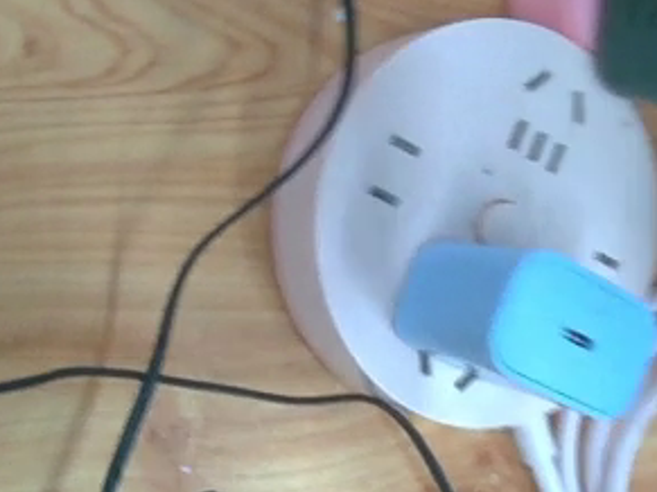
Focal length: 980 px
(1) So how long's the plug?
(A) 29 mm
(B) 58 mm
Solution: (B) 58 mm
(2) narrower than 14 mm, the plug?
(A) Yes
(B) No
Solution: (B) No
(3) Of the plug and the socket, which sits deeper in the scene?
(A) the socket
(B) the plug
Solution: (A) the socket
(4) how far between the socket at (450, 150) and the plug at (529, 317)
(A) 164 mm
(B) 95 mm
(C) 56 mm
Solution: (C) 56 mm
